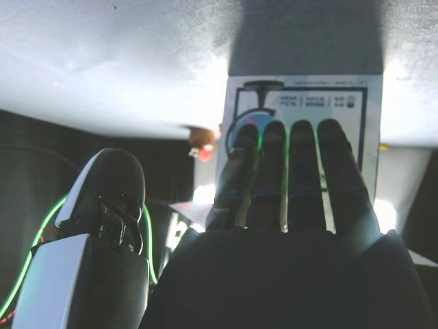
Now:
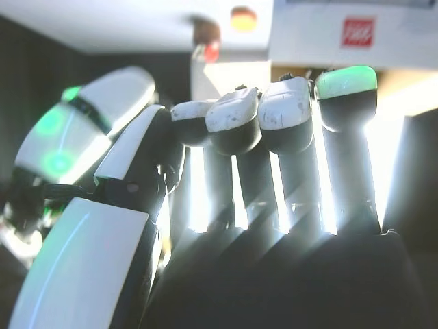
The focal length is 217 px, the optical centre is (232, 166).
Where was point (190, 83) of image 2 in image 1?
[193, 167]
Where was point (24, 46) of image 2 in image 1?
[56, 136]
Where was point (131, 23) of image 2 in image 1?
[139, 127]
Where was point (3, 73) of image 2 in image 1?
[35, 159]
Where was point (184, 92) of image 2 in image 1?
[188, 174]
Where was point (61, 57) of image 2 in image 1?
[87, 141]
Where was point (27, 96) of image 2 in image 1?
[53, 175]
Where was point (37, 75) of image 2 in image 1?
[64, 157]
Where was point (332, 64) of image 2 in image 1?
hidden
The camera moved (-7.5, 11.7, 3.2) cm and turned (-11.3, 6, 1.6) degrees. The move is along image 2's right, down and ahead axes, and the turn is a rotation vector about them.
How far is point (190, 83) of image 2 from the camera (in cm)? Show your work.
In image 1: (193, 167)
Lens distortion: small
With the camera's turn undone = (193, 167) rotated by (11.3, -6, -1.6) degrees = (167, 125)
Shift in y = 125 - 83 = 42 px
Pixels from centre = 125 - 166 = -41 px
Depth = (focal length * move down - pixels from centre * move ahead) / shift = (217 * 11.7 - (-41) * 3.2) / 42 = (2538.9 - (-131.2)) / 42 = 2670.1 / 42 = 63.6 cm
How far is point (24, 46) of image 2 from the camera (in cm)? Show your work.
In image 1: (56, 136)
Lens distortion: too large to triangulate
Depth: about 53.6 cm
